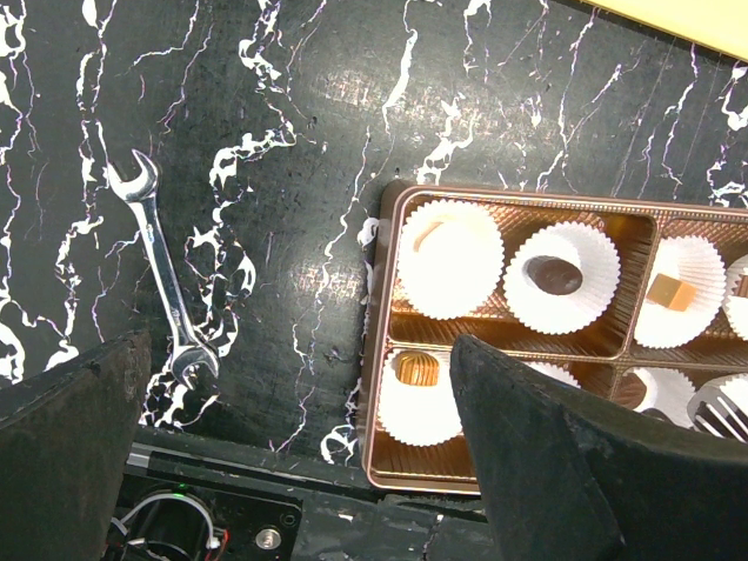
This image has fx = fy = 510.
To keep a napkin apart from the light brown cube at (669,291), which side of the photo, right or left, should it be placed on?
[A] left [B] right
A
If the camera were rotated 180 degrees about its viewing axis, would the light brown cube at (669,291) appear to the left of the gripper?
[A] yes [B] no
A
